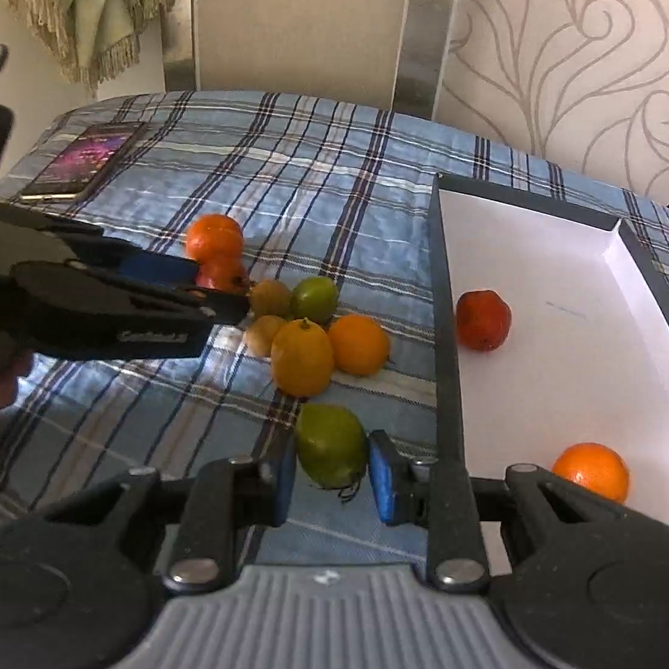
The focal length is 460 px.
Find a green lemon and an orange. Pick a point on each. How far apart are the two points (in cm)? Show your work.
Green lemon: pixel (329, 435), depth ≈ 13.6 cm
Orange: pixel (360, 344), depth ≈ 22.6 cm
Gap across the image ≈ 2.9 cm
Depth gap = 22.6 - 13.6 = 9.0 cm
Straight-line distance = √(gap across the image² + depth gap²) = √(2.9² + 9.0²) = 9.5 cm
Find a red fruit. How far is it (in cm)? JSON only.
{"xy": [482, 314], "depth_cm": 23.6}
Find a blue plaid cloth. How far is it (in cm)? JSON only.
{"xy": [326, 187], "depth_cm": 37.1}
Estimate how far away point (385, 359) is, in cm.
23.3
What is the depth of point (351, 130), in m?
0.430
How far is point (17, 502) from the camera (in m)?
0.161
